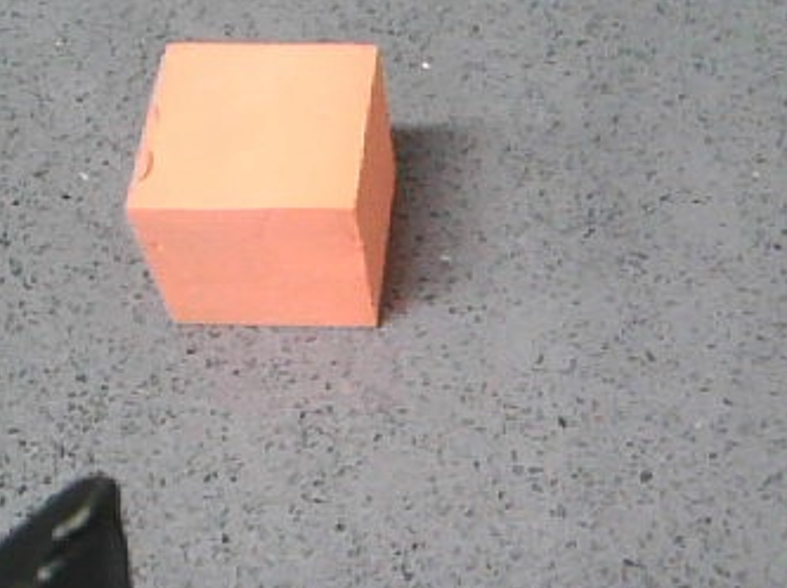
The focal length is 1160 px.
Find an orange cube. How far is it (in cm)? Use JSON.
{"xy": [261, 194], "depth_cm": 30.1}
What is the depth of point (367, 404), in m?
0.332
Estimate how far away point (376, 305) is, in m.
0.347
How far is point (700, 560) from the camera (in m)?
0.302
